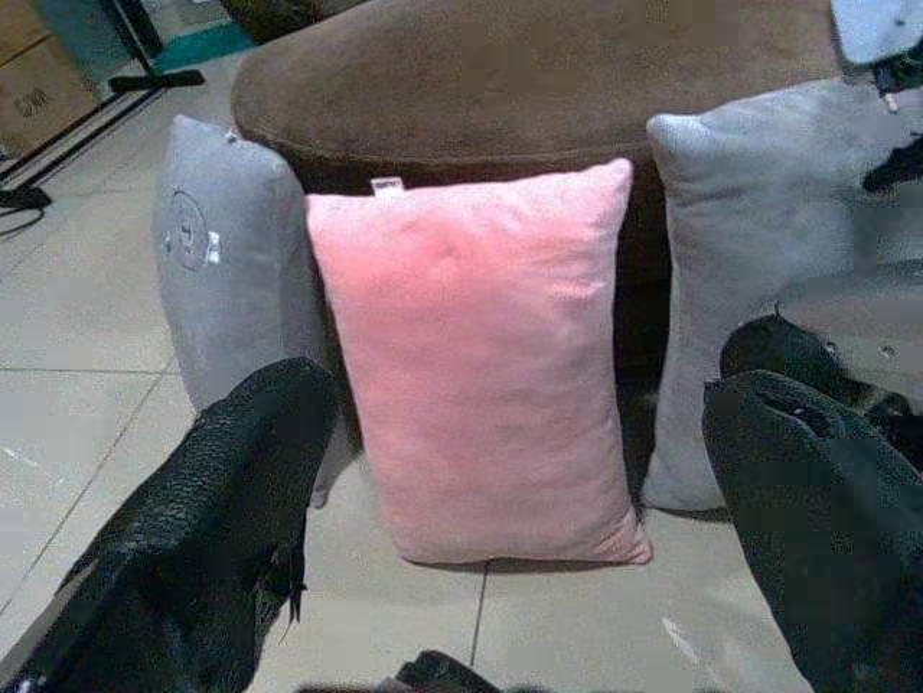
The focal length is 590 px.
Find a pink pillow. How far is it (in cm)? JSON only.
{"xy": [469, 292], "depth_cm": 46.3}
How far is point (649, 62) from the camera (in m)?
0.475
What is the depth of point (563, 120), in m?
0.479
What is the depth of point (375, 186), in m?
0.508
